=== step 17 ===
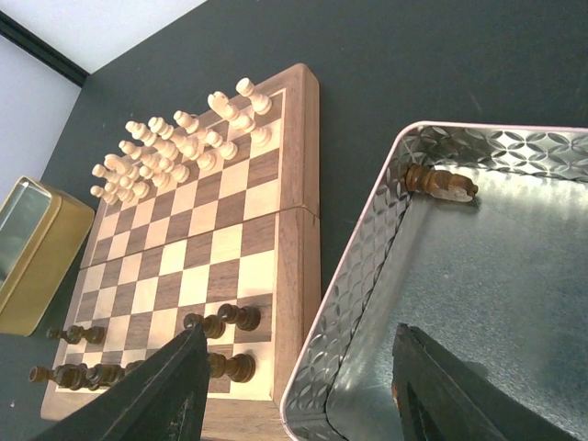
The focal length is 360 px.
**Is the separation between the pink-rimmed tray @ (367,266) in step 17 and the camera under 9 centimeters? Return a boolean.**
false

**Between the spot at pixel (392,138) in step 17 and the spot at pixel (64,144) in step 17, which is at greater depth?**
the spot at pixel (64,144) in step 17

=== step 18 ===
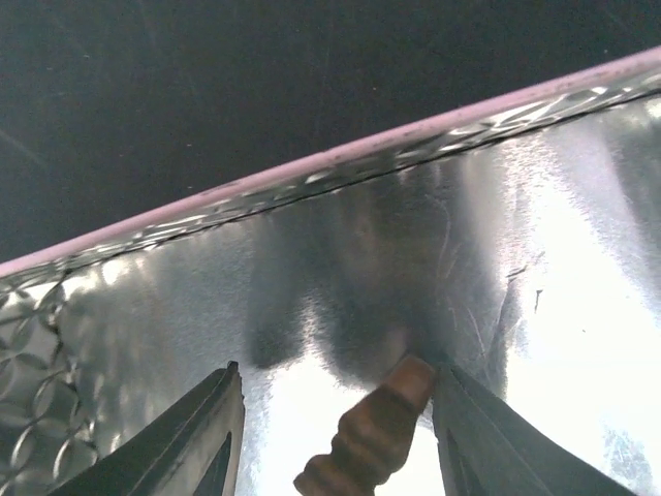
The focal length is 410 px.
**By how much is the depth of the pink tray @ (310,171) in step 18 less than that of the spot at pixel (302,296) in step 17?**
16.3 centimeters

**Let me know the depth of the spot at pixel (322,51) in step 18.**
9.9 centimeters

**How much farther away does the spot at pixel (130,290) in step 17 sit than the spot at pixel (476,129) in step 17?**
14.9 centimeters

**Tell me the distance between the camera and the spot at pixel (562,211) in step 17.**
17.8 centimeters

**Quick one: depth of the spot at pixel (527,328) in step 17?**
16.8 centimeters

